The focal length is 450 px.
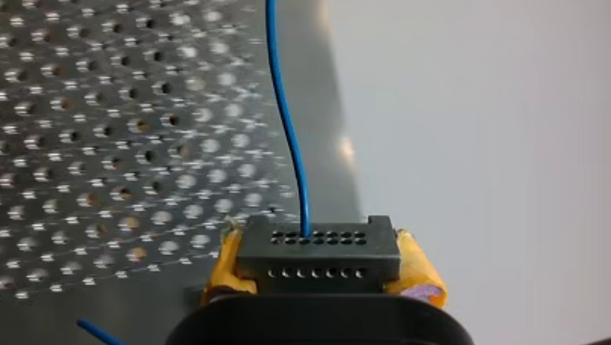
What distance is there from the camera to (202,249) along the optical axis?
11.71 inches

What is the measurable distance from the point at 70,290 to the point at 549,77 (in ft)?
1.208

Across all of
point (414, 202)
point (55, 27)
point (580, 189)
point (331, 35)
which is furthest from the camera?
point (580, 189)

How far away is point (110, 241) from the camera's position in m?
0.288

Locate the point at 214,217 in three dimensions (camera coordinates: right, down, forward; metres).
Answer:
(-0.059, 0.030, 0.297)

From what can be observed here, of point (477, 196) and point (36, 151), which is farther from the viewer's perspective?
point (477, 196)

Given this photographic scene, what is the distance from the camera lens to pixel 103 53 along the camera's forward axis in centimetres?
28.0

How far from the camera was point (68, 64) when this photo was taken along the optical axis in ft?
0.909

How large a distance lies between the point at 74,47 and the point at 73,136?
53 millimetres

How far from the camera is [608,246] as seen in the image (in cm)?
37.1

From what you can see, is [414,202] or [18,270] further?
[414,202]

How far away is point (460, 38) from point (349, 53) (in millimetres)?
85

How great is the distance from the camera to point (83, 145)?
0.924 feet

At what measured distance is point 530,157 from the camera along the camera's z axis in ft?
1.145

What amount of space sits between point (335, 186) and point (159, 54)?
0.140m

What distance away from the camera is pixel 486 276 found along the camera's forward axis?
353mm

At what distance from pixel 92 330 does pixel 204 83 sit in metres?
0.172

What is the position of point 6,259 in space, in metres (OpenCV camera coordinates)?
(-0.182, 0.053, 0.278)

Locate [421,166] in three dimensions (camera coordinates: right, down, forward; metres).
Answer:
(0.085, -0.004, 0.333)

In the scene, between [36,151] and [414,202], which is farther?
[414,202]

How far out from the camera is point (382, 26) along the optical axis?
319 mm

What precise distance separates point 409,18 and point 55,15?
227 mm

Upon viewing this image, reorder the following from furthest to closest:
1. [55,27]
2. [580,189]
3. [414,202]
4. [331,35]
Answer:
[580,189] → [414,202] → [331,35] → [55,27]
